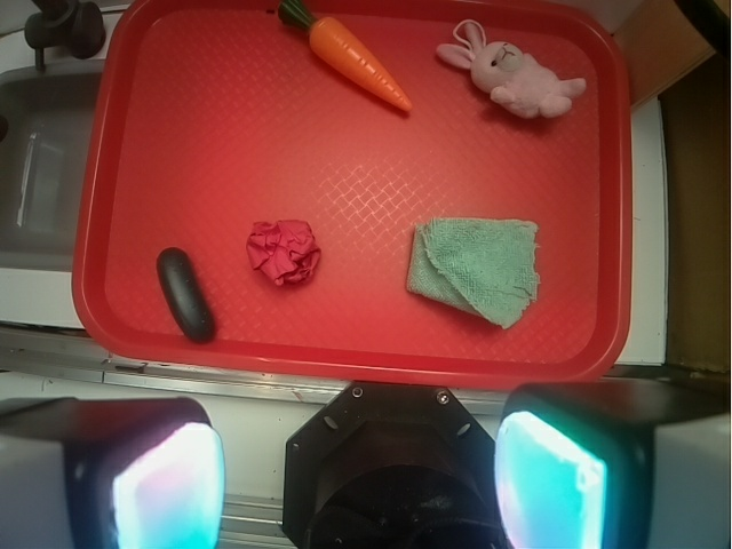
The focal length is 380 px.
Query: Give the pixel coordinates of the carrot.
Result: (352,52)
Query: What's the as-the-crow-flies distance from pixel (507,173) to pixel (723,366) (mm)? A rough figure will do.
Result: 210
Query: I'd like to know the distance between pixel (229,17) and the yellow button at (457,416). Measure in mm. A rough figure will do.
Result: not found
